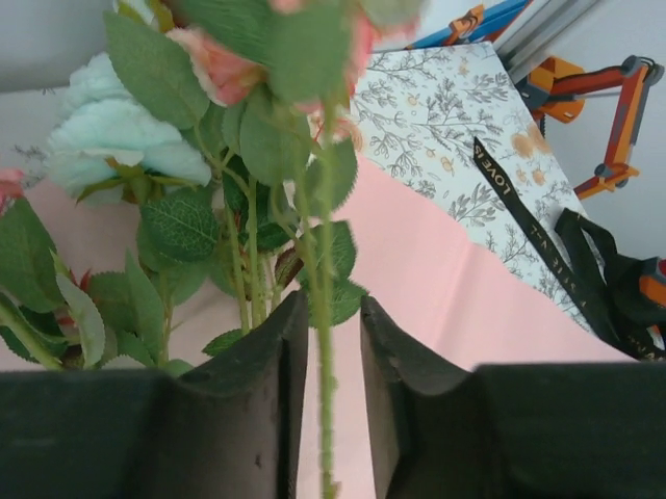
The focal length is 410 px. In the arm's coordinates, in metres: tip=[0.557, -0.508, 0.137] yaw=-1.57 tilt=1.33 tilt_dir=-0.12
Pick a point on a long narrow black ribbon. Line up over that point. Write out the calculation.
Long narrow black ribbon: pixel (526, 213)
Spot straight below the gripper: (249, 351)
Error right in the picture ≈ 0.256 m
Error up in the picture ≈ 0.154 m
Picture right, in the arm's axes = (cos(yaw), sin(yaw)) = (cos(-1.57), sin(-1.57)) = (0.001, -1.000)
Picture up, in the arm's axes = (-sin(yaw), cos(yaw)) = (1.000, 0.001)
Move = error right × picture right + error up × picture up = 0.256 × (0.001, -1.000) + 0.154 × (1.000, 0.001) = (0.154, -0.256) m
New position = tip + move = (0.557, -0.508) + (0.154, -0.256) = (0.711, -0.764) m
Length of the move = √(0.154² + (-0.256)²) = 0.299 m
Lined up already (within 0.02 m)? 0.299 ≥ 0.02, so no
